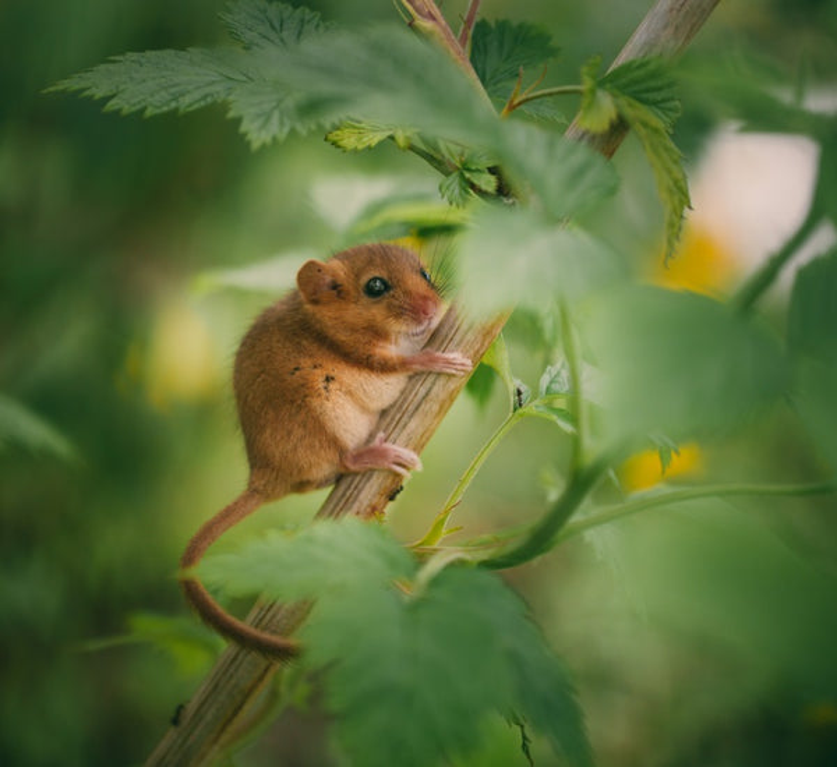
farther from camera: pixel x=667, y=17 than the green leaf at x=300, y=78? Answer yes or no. Yes
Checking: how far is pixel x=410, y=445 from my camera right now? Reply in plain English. About 24.4 centimetres.
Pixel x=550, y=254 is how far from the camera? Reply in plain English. 17.9 centimetres.
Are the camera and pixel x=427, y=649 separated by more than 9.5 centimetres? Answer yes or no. Yes
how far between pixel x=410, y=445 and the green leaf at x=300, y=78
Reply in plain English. Somewhere around 9.2 centimetres.
